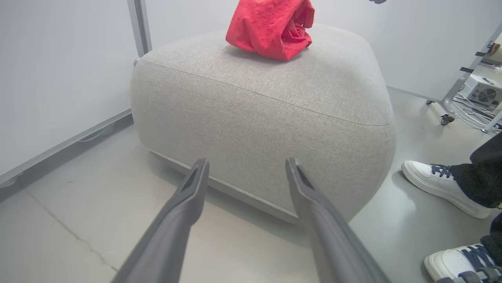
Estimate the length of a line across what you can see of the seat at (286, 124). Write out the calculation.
True span ≈ 52.7 cm
Opposite edges: (138, 136), (394, 117)
Apparent span = √((394 − 138)² + (136 − 117)²) = 257 px
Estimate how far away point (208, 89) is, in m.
0.330
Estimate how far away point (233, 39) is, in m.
0.343
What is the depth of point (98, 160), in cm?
57.5
